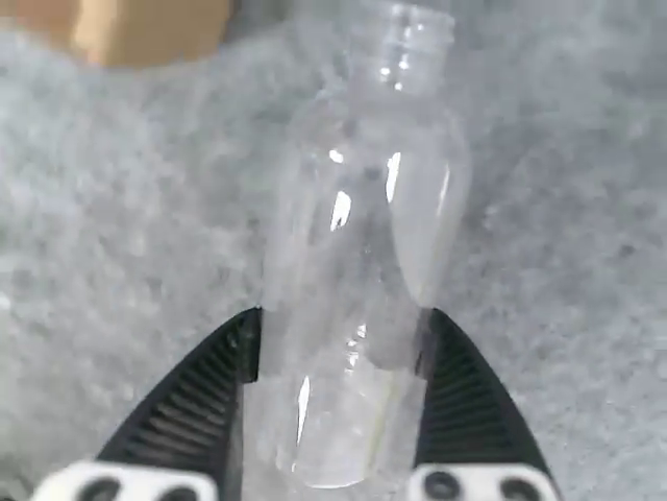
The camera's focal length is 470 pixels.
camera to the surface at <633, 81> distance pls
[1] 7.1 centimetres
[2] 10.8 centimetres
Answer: [2] 10.8 centimetres
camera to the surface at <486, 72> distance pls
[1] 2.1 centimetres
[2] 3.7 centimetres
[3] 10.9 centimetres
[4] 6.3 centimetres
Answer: [3] 10.9 centimetres
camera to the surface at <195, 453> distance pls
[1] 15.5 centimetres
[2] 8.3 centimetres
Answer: [2] 8.3 centimetres
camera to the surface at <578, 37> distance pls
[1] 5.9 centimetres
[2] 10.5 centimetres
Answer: [2] 10.5 centimetres
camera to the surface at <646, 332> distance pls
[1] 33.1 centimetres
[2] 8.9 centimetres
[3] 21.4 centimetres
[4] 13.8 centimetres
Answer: [4] 13.8 centimetres
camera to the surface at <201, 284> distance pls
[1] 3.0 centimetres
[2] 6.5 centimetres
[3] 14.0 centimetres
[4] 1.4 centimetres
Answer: [3] 14.0 centimetres
